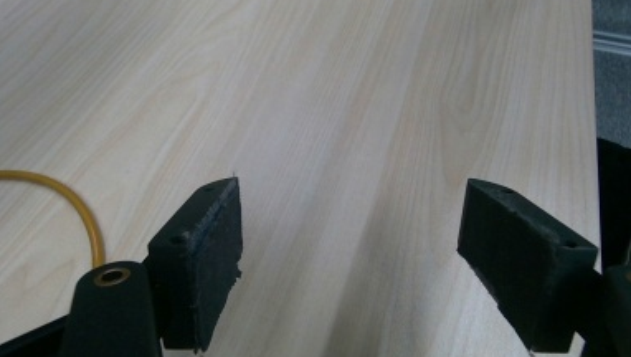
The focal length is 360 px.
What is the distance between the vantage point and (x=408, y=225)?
0.176 meters

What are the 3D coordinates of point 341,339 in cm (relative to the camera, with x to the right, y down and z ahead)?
(1.1, 6.9, 15.2)

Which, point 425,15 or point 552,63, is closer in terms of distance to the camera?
point 552,63

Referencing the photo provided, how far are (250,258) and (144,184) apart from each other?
0.248 ft

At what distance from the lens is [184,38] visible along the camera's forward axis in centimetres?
25.8

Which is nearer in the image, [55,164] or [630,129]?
[55,164]

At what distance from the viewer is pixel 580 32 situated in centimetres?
23.7

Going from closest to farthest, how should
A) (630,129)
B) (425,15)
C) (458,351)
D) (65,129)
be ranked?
1. (458,351)
2. (65,129)
3. (425,15)
4. (630,129)

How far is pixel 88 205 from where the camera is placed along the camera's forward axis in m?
0.192

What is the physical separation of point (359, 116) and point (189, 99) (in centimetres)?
10.7

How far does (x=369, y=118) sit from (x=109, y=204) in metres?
0.151

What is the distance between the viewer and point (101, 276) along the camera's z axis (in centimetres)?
6.8

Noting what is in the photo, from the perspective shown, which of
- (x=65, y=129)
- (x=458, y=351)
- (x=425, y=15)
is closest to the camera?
(x=458, y=351)

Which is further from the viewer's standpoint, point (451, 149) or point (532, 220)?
point (451, 149)

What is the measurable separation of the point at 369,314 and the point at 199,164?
120 millimetres

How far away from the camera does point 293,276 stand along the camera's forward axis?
166 mm

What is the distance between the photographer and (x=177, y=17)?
0.271m

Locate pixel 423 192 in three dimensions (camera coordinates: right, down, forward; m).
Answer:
(0.056, 0.007, 0.184)

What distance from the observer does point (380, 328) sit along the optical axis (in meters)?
0.153

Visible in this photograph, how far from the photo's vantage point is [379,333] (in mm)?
152

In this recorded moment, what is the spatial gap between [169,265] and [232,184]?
0.034 meters

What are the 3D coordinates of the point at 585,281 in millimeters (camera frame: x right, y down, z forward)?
(52, 20, 68)

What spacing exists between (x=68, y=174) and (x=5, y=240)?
43 millimetres
